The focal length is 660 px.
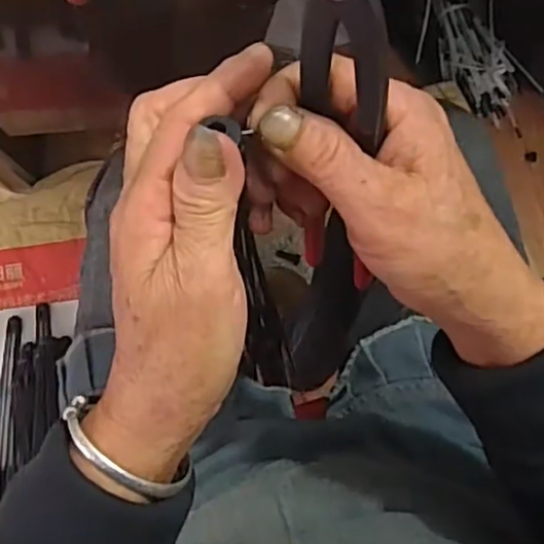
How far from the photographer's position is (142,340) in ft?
0.79

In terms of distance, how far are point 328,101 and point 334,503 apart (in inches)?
10.09

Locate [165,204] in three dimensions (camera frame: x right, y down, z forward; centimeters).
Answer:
(-3.9, -2.5, 23.8)

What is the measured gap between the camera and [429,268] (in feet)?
0.80

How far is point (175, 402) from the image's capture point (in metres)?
0.25

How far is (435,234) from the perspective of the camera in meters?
0.24

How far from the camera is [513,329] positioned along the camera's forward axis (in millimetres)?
261

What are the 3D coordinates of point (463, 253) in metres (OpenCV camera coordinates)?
(0.070, -0.008, 0.242)

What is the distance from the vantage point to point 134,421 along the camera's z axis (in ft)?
0.83

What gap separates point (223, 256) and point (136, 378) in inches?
2.22

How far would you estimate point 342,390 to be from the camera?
542mm

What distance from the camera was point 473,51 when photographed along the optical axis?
3.725ft

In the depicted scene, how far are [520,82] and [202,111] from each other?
1060 millimetres

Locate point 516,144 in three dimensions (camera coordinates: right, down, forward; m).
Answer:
(0.452, -0.239, 1.201)

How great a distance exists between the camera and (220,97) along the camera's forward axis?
244 millimetres
